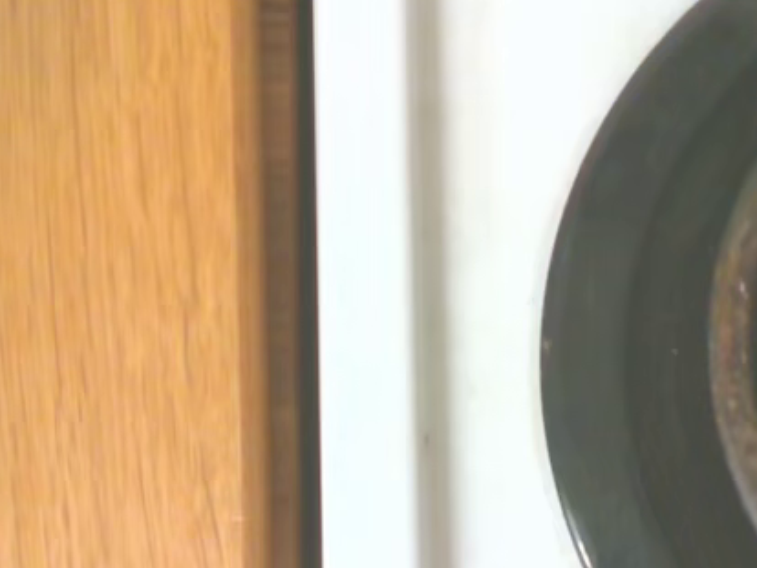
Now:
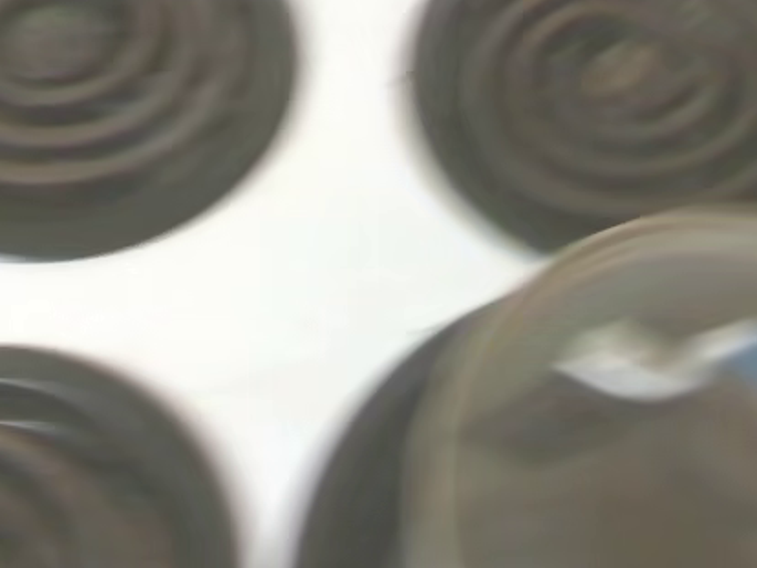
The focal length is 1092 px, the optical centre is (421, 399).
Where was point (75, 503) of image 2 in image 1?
out of view
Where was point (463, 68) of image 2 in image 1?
out of view
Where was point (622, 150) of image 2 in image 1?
out of view
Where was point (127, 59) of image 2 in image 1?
out of view
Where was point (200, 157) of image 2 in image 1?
out of view
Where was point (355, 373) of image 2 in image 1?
out of view
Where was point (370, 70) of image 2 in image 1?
out of view
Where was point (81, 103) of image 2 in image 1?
out of view
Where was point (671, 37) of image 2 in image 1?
out of view
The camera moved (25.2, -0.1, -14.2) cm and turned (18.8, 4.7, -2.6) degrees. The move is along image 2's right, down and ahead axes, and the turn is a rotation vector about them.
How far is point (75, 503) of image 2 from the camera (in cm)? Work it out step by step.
Same point in image 1: out of view, so can't triangulate
Estimated depth ≈ 36.0 cm
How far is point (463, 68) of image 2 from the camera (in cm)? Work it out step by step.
Same point in image 1: out of view, so can't triangulate
Estimated depth ≈ 44.6 cm
